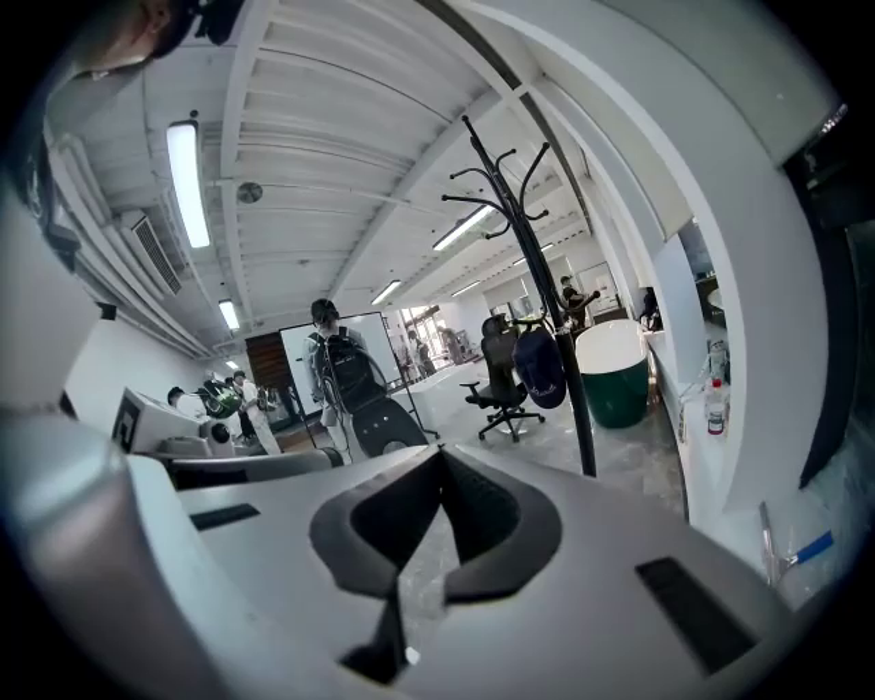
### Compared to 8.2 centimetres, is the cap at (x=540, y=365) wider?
Yep

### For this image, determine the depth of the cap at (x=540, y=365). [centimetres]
56.3 centimetres from the camera.

